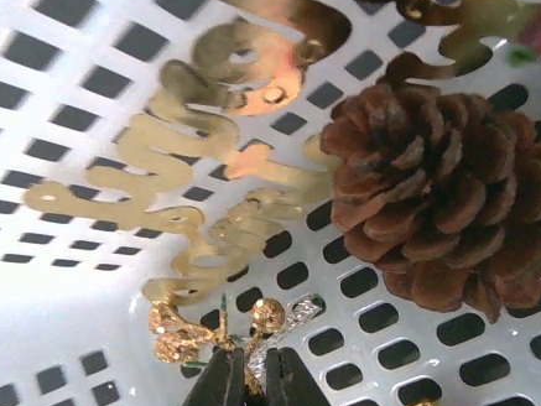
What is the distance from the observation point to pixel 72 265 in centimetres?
13.4

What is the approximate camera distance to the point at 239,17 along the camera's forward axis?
79 millimetres

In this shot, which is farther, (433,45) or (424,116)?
(433,45)

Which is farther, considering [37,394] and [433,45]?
[37,394]

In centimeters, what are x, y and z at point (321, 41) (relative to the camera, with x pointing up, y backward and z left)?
(2.9, -8.9, -0.9)

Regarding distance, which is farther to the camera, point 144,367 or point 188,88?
point 144,367

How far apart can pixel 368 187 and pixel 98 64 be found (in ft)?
0.159

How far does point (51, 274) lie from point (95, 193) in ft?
0.134

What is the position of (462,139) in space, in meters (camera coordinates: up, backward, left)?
(0.009, -0.073, -0.028)

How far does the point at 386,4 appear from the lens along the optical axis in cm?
8.5

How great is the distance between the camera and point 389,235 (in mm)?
76

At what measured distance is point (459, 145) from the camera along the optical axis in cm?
7.1

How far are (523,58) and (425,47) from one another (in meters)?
0.021

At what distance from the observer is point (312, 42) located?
0.290 feet

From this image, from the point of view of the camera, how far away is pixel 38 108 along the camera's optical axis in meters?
0.083

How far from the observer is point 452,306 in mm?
85

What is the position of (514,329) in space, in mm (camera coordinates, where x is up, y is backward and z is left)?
(-27, -103, -51)

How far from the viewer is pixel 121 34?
7.5 cm

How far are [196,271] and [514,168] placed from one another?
86mm

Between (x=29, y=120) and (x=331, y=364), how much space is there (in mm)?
91

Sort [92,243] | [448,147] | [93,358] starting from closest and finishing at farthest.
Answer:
1. [448,147]
2. [92,243]
3. [93,358]

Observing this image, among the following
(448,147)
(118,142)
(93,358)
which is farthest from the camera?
(93,358)

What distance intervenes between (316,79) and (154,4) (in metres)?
0.037
